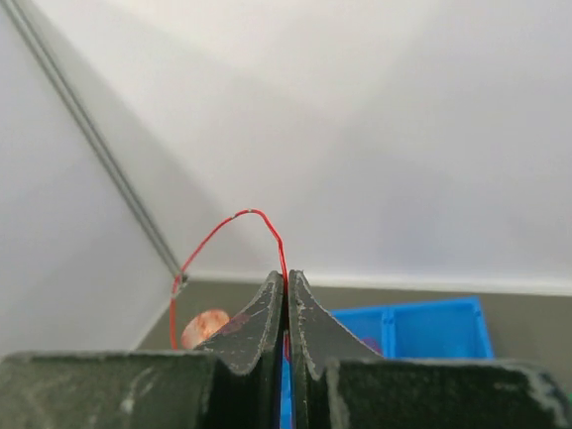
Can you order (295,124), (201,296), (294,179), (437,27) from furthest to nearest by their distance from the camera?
(201,296)
(294,179)
(295,124)
(437,27)

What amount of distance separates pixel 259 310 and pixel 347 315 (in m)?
0.649

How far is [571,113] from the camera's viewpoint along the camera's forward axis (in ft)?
1.912

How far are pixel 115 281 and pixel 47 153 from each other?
35.8cm

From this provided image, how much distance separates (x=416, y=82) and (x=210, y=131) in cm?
44.4

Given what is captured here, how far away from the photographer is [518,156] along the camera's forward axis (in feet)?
2.122

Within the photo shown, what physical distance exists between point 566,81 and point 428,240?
373mm

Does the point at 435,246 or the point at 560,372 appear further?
the point at 435,246

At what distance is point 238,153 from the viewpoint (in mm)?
872

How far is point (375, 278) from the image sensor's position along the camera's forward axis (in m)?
0.929

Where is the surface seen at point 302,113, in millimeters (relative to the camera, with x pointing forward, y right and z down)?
(757, 33, -195)

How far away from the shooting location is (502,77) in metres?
0.591

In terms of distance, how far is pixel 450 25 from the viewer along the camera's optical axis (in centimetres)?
57.7

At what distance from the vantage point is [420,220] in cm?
79.3

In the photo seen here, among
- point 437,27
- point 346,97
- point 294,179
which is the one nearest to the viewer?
point 437,27

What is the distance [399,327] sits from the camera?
2.300 ft

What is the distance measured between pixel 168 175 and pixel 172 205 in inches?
3.73

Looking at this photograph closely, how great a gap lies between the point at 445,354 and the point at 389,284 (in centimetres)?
22.7

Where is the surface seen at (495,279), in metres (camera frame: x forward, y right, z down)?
(0.807, 0.446, 0.139)

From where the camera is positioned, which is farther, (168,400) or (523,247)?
(523,247)

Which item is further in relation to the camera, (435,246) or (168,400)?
(435,246)

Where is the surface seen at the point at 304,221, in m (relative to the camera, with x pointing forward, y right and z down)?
(0.913, 0.044, 0.017)

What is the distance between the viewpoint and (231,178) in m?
0.923
